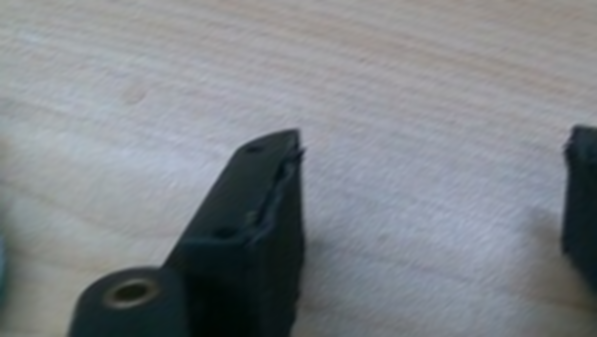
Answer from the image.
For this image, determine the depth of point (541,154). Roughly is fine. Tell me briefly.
Its depth is about 116 millimeters.
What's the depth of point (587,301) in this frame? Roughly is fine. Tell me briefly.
It's 102 millimeters away.
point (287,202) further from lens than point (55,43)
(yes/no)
No.
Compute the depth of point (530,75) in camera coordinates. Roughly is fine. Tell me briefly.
Around 125 millimeters.
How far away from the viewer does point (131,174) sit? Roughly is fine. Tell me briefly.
About 125 millimeters from the camera.
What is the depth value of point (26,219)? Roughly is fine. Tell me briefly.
The camera is 123 millimeters from point (26,219).
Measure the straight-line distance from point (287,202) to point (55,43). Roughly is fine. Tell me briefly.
My estimate is 86 millimeters.
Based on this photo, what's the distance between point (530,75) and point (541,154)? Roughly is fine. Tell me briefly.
About 19 millimeters apart.
